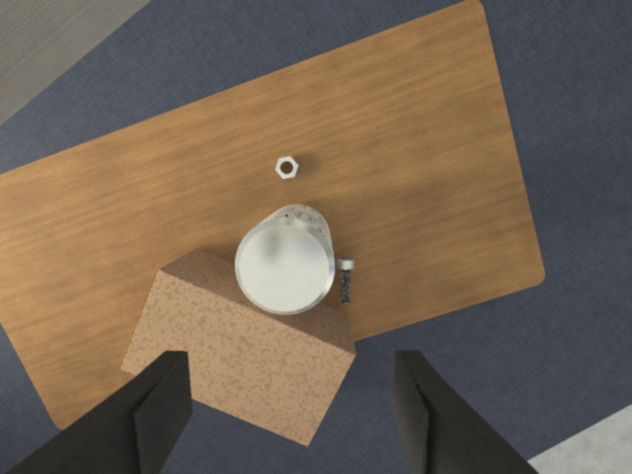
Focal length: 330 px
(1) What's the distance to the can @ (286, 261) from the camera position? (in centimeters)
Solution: Approx. 21.3 cm
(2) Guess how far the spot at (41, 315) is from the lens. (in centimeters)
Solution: Approx. 35.4 cm
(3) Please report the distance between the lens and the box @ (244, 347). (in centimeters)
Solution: Approx. 26.9 cm
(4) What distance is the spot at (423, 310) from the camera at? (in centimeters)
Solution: Approx. 34.6 cm
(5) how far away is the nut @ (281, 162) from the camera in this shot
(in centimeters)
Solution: Approx. 31.2 cm
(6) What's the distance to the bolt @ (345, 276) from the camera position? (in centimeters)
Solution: Approx. 32.8 cm
